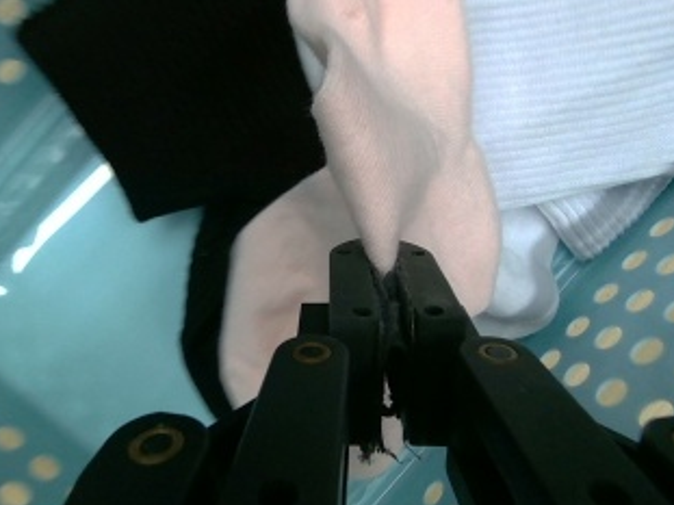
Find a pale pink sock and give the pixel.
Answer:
(397, 159)

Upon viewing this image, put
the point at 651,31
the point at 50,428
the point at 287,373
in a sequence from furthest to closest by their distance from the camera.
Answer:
1. the point at 50,428
2. the point at 651,31
3. the point at 287,373

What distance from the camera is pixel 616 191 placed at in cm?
16.7

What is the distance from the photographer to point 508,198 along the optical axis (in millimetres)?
158

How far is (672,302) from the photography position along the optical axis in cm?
13.5

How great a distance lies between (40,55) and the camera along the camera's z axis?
0.133m

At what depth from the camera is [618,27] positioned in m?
0.140

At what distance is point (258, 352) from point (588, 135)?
0.129 m

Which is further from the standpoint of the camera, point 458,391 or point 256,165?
point 256,165

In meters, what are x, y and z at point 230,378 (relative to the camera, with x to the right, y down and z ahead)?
(-0.036, 0.043, 0.161)

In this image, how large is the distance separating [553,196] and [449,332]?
104 millimetres

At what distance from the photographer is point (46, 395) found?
172 millimetres

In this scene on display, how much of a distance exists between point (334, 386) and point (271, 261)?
0.291 feet

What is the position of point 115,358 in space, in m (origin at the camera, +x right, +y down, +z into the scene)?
(-0.082, 0.039, 0.173)

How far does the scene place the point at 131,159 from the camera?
147 mm

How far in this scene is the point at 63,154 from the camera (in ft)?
0.551

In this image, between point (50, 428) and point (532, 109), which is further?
point (50, 428)

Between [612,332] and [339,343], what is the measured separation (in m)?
0.112
